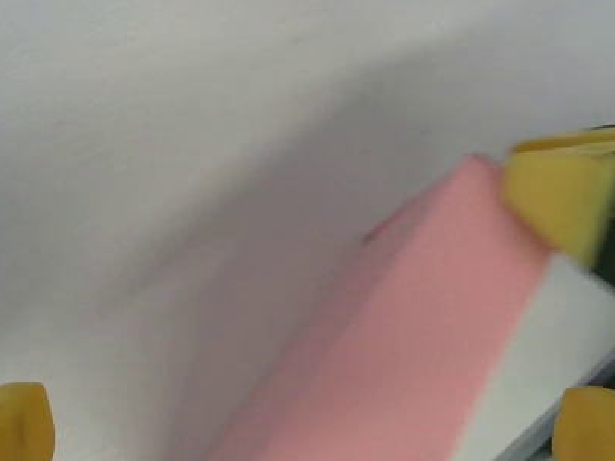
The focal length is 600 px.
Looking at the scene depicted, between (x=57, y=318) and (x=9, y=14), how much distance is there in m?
0.127

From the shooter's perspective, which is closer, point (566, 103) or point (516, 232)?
point (516, 232)

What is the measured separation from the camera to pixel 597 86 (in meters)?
0.394

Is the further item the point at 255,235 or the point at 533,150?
the point at 255,235

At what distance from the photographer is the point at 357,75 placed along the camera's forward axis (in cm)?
31.1

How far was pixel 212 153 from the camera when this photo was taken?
267 mm

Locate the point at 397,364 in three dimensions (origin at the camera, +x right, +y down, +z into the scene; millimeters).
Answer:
(26, 38, 174)

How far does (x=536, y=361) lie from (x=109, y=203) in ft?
0.765

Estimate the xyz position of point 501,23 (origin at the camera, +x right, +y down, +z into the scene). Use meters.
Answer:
(0.121, -0.129, 0.366)

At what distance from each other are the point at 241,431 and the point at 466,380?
0.343 feet

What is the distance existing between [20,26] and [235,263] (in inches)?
5.29

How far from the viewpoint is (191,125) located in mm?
265

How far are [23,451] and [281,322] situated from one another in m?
0.181

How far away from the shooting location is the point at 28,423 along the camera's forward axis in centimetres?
8.9

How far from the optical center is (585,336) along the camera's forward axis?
344 millimetres

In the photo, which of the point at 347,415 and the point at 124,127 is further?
the point at 124,127

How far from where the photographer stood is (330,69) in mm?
304

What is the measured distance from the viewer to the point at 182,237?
0.835 feet

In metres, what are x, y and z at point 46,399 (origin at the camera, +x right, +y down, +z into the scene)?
(-0.042, 0.027, 0.096)

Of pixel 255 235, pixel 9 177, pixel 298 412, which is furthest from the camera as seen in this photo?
pixel 255 235

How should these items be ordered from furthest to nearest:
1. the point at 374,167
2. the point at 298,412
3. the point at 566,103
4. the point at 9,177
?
the point at 566,103, the point at 374,167, the point at 9,177, the point at 298,412

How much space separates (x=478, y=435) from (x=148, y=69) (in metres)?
0.234

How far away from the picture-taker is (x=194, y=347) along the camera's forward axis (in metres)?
0.248
